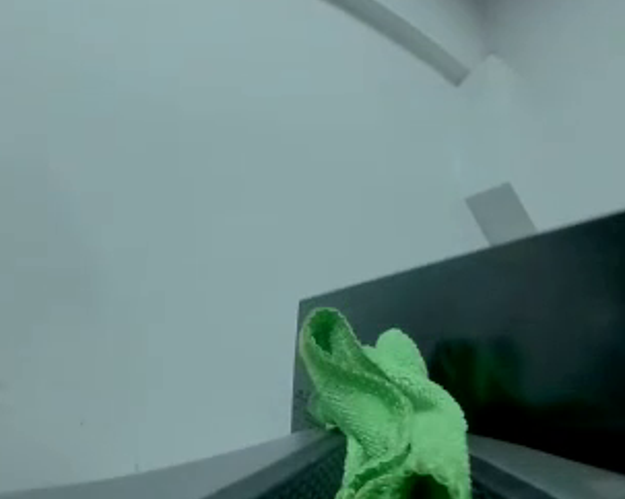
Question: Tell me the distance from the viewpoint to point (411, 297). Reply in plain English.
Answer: Along the camera's viewing axis, point (411, 297) is 6.0 inches out.

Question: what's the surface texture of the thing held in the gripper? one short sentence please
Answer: it has a fuzzy, bumpy texture like terry or microfiber.

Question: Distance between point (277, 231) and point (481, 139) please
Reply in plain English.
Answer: distance from point (277, 231) to point (481, 139) is roughly 28.7 inches

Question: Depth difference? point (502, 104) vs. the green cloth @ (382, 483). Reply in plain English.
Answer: The extra depth of point (502, 104) over the green cloth @ (382, 483) is 32.1 inches.

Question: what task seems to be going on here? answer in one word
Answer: wiping

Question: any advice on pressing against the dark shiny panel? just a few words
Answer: press lightly and evenly

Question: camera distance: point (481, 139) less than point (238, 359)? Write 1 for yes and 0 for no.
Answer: 0

